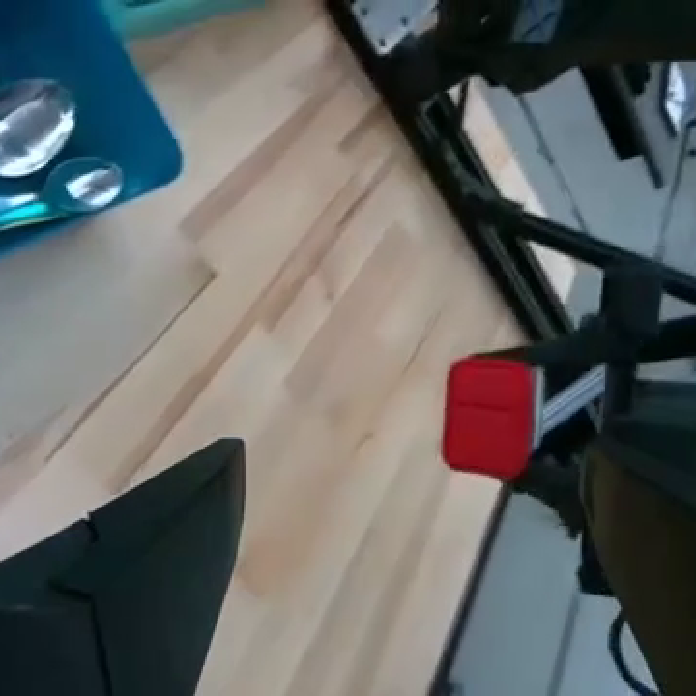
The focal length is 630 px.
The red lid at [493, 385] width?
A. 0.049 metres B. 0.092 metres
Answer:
A
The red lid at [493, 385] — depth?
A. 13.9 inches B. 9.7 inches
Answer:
A
